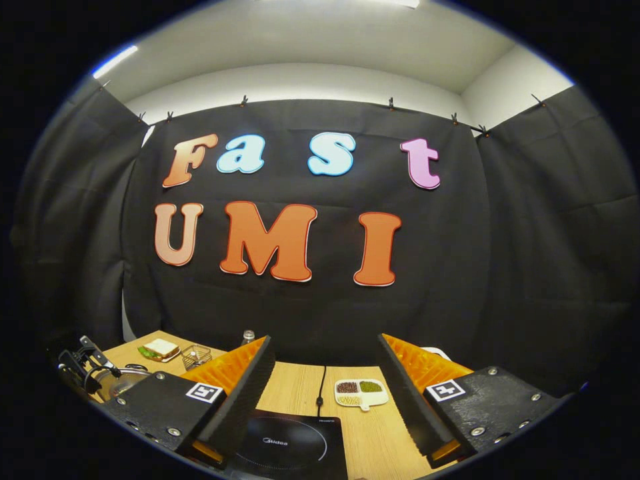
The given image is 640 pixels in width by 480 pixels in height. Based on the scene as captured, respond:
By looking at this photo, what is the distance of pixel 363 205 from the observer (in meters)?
0.691

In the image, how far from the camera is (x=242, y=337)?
2.233 feet

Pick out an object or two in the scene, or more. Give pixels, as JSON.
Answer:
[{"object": "black cable", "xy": [321, 387]}, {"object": "cooktop", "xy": [289, 447]}]

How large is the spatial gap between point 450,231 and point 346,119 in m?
0.606

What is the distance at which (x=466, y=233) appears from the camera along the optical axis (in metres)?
0.681

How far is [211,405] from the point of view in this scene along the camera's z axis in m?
0.047

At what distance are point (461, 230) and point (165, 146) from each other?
132.3 cm

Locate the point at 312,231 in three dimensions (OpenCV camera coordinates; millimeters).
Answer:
(-23, -34, 691)

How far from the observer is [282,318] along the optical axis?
0.677 m

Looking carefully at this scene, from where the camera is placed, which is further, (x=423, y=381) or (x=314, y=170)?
(x=314, y=170)

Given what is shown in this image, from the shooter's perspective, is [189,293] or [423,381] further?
[189,293]

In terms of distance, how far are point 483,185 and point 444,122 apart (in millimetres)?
350

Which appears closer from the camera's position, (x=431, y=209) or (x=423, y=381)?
(x=423, y=381)

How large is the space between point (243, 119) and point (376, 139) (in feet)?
1.774

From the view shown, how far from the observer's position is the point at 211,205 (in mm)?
725

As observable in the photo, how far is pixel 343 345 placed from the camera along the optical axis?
0.661 meters

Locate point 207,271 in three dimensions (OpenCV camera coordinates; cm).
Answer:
(-40.1, 11.6, 70.5)

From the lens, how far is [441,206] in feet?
2.263
